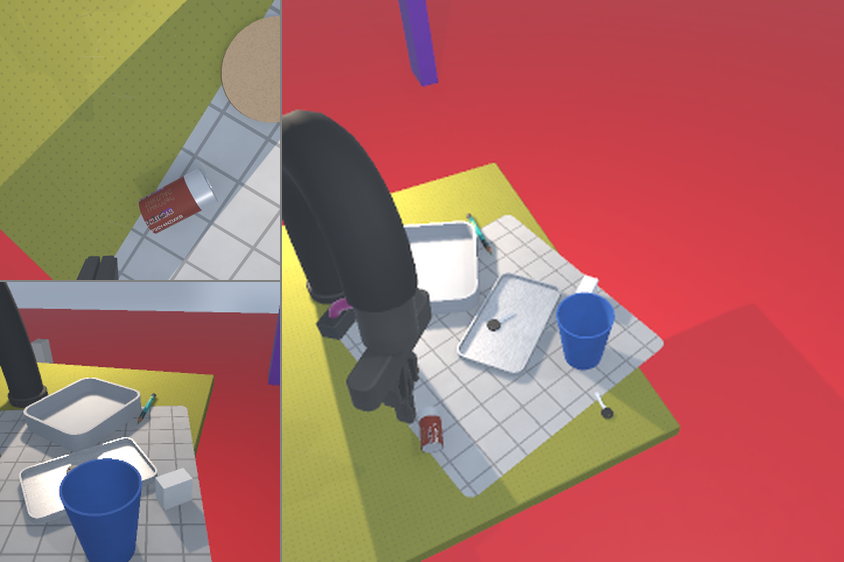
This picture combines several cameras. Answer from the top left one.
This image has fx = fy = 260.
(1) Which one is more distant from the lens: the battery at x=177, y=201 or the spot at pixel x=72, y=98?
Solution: The spot at pixel x=72, y=98
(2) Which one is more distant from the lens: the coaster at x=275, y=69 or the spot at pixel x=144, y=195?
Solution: The spot at pixel x=144, y=195
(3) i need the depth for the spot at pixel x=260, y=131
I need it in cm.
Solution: 23.0 centimetres
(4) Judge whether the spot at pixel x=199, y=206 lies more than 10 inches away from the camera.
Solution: Nope
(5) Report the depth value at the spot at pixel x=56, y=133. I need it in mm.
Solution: 254 millimetres
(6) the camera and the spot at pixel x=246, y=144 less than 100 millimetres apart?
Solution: Nope
